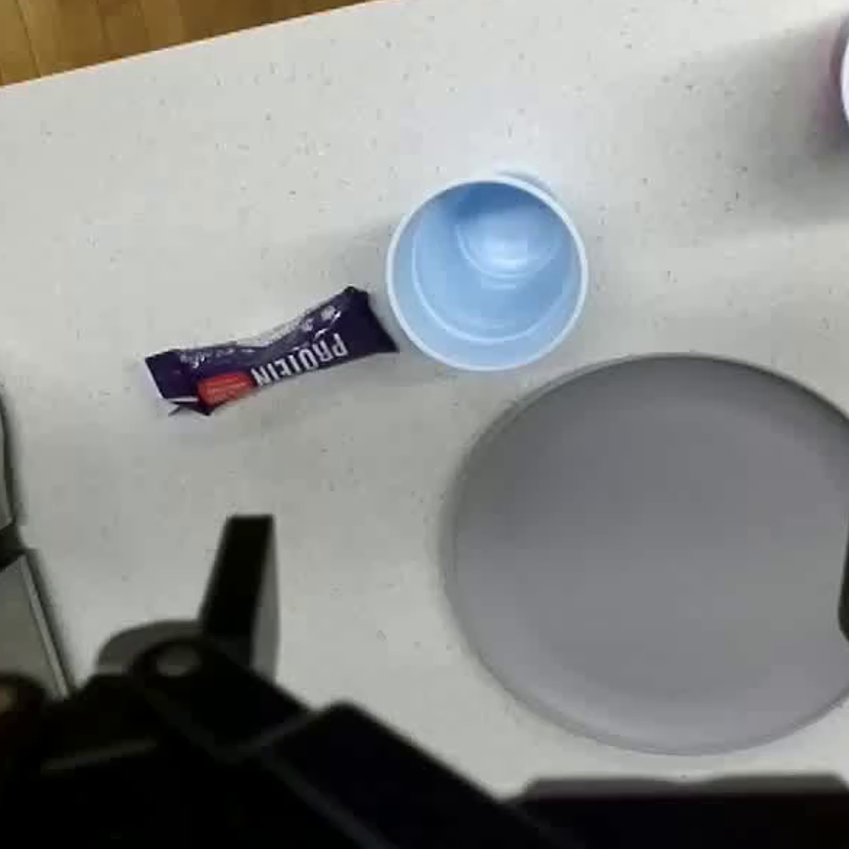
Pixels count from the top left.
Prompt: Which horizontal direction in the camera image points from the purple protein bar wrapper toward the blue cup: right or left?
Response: right

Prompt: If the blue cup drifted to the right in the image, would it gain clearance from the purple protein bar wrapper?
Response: yes

